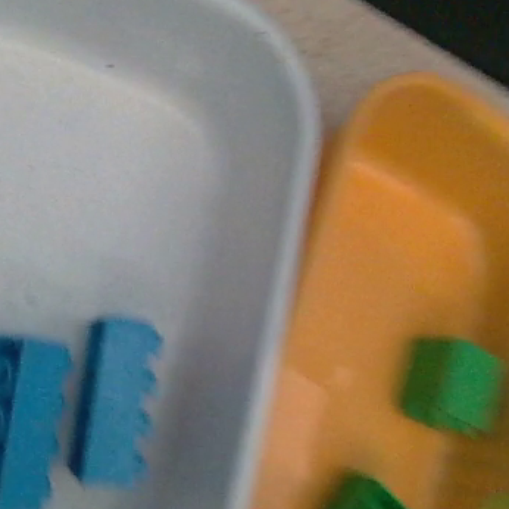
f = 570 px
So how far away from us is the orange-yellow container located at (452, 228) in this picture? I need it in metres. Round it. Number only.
0.33
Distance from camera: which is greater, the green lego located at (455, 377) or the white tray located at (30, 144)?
green lego
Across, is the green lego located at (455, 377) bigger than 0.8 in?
yes
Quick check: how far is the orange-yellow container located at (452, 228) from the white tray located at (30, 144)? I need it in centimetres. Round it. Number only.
24
